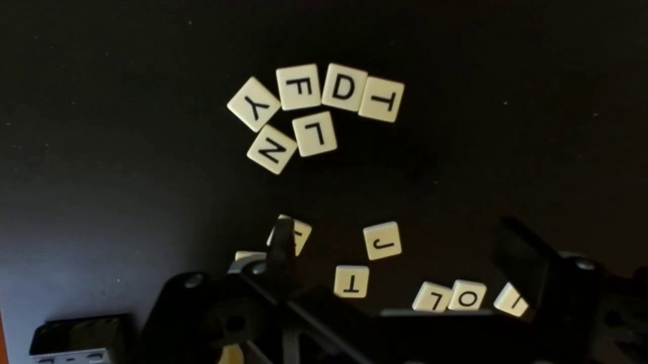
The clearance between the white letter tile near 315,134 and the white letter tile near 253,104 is 1.0 centimeters.
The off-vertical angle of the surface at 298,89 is 88 deg.
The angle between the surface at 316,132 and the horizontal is 1 deg.
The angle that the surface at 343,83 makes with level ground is 2 deg.
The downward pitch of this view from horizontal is 71 deg.
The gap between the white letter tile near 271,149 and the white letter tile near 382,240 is 5.6 centimeters.
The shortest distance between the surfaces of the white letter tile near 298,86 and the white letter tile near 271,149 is 1.1 centimeters.
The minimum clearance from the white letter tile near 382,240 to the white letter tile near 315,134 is 4.8 centimeters.
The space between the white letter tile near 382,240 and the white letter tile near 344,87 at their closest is 6.4 centimeters.
